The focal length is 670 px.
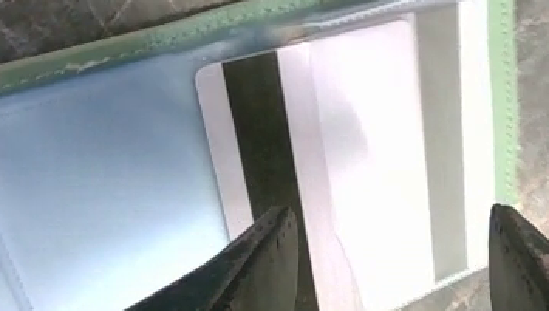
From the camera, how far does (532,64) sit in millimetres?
204

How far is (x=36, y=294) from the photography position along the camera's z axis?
0.506 ft

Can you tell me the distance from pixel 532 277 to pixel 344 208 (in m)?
0.08

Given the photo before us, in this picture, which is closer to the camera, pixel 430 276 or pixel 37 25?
pixel 37 25

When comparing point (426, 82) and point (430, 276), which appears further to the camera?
point (430, 276)

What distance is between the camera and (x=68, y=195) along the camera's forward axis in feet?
0.49

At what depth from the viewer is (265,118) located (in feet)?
0.52

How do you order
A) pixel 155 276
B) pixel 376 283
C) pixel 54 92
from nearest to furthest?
pixel 54 92 < pixel 155 276 < pixel 376 283

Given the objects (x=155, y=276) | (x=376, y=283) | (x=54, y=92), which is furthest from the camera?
(x=376, y=283)

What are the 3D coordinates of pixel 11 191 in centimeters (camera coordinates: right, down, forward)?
(-5.1, 0.7, 14.3)

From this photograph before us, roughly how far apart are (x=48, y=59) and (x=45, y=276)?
0.05 m

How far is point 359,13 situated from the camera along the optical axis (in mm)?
158

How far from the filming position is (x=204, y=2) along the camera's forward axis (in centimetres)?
15.5

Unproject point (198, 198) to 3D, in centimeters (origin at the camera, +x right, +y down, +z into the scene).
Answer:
(-1.6, 1.0, 16.0)

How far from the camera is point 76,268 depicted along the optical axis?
155 mm

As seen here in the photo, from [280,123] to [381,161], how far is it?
3.2 cm

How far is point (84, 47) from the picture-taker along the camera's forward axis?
14.4 cm

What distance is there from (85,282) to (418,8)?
10.0cm

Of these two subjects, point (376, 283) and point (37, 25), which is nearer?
point (37, 25)

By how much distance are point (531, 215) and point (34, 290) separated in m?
0.16

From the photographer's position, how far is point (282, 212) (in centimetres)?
14.1

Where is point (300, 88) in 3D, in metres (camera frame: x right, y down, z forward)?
(0.007, -0.016, 0.157)

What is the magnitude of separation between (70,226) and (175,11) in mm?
51
